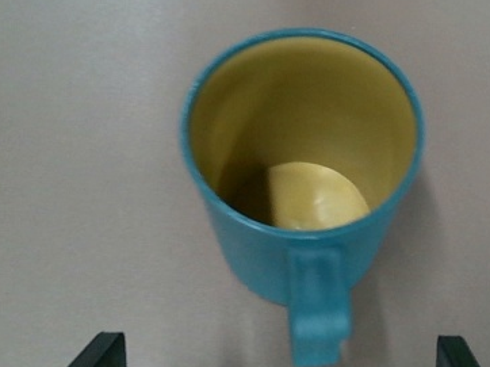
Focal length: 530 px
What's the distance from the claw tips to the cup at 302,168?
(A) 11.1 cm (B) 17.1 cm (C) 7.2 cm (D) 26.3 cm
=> (A) 11.1 cm
